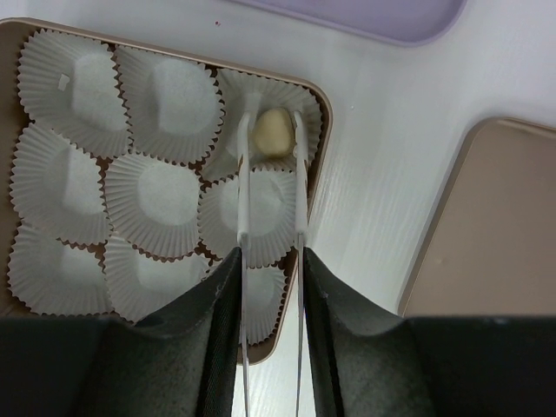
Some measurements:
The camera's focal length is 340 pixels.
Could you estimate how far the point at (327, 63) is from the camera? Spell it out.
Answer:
Twenty-three centimetres.
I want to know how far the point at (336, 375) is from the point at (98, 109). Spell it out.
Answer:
Twenty-three centimetres.
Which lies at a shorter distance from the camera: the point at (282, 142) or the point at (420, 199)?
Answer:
The point at (282, 142).
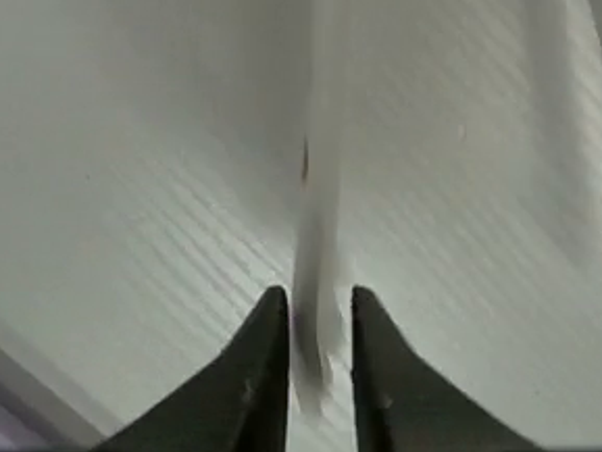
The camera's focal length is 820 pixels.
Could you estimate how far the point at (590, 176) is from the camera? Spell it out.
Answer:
Seventeen centimetres.
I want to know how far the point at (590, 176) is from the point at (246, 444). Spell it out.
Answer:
Twelve centimetres.
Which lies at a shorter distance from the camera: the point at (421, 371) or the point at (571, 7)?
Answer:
The point at (421, 371).
